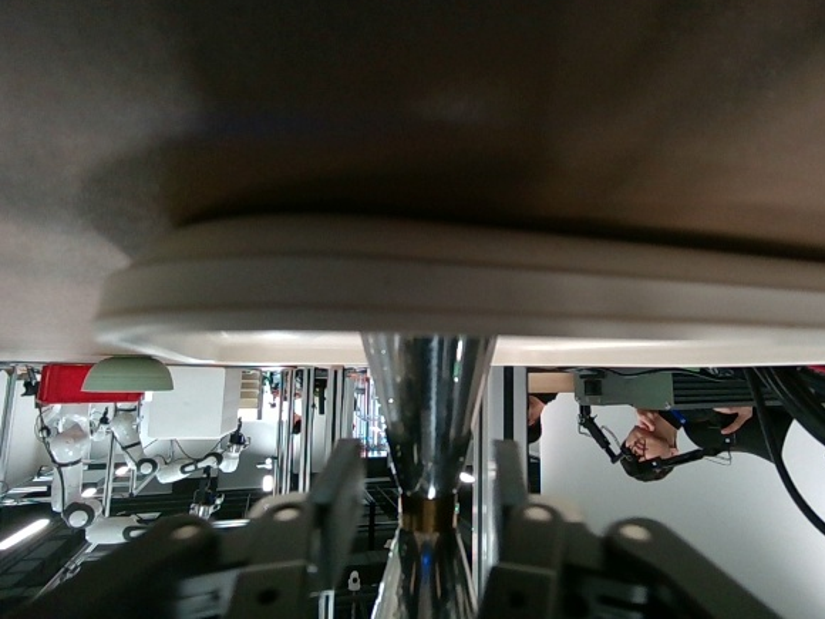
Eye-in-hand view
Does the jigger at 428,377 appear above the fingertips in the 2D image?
Yes.
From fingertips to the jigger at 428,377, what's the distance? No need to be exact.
Looks like 0.09m.
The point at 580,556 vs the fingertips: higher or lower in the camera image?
In the camera image, the point at 580,556 appears lower than the fingertips.
